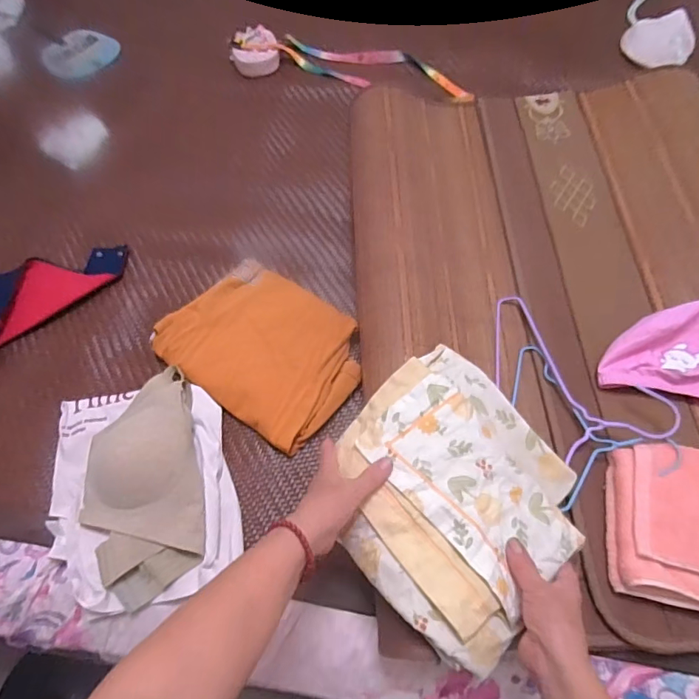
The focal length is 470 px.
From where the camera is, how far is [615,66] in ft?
3.21

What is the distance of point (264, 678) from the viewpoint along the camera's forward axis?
56.2 centimetres

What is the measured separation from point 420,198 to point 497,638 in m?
0.61

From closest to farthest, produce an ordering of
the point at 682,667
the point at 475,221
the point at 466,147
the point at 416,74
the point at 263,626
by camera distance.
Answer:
the point at 263,626, the point at 682,667, the point at 475,221, the point at 466,147, the point at 416,74

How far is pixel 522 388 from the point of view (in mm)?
665

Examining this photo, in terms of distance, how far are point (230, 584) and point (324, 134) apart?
83.0 centimetres

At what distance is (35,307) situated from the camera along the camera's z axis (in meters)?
0.76

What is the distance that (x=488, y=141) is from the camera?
0.84m

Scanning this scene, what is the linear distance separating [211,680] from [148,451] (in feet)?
1.12

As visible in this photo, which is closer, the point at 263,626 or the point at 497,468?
the point at 263,626

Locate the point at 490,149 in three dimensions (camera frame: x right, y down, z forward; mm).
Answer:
(252, -358, 836)

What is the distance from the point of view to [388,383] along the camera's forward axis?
562 millimetres

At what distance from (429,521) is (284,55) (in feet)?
3.26

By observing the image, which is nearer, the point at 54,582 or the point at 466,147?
the point at 54,582

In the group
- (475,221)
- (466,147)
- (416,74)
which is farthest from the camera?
(416,74)

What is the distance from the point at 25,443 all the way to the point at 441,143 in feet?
2.72

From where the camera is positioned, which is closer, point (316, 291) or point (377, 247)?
point (377, 247)

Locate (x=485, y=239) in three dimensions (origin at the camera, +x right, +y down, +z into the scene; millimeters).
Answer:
(223, -180, 765)

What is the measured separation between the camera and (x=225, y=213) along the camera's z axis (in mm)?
862

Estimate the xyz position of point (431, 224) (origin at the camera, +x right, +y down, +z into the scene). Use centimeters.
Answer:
(13.1, -19.8, 74.1)

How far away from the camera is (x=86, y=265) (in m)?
0.81

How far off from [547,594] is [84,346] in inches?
27.88

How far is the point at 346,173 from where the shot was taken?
87.0 centimetres
